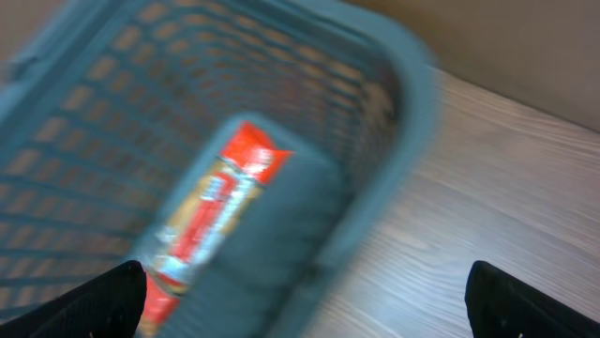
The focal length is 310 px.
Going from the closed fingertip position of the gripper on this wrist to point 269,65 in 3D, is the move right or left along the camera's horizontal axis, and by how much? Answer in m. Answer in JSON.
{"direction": "left", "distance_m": 0.032}

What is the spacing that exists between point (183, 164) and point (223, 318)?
0.219 metres

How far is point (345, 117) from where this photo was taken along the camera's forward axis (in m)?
0.313

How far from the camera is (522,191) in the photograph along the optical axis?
0.424m

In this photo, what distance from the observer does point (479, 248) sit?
412 mm

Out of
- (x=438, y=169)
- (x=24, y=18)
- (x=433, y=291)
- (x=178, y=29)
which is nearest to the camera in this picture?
(x=178, y=29)

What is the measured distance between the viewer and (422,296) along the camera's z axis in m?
0.407

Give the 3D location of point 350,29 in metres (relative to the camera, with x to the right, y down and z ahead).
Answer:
(0.034, -0.097, 0.209)

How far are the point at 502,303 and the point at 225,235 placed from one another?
0.378 metres

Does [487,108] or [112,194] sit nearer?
[112,194]

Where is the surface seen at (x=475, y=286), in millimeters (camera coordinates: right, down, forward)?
(47, 31, 81)

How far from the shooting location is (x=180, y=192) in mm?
447

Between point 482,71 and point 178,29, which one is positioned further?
point 482,71

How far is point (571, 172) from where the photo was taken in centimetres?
42.1

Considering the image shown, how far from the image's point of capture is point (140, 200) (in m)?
0.407

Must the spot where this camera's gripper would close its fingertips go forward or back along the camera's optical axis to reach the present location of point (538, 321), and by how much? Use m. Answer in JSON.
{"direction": "back", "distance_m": 0.034}

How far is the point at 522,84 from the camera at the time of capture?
0.437 metres

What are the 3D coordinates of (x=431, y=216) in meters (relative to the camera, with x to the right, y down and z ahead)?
(0.186, 0.066, 0.432)

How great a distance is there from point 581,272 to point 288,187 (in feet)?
1.302

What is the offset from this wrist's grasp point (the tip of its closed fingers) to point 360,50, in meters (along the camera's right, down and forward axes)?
(0.043, -0.118, 0.118)

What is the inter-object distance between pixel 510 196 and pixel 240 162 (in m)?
0.380

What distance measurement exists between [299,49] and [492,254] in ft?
1.213

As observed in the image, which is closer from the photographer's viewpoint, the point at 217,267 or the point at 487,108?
the point at 217,267

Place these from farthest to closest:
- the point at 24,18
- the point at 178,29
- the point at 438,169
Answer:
the point at 24,18 > the point at 438,169 > the point at 178,29

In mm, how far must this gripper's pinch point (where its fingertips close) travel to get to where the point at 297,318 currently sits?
94

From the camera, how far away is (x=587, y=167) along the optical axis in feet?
1.379

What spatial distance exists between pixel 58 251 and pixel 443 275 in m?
0.477
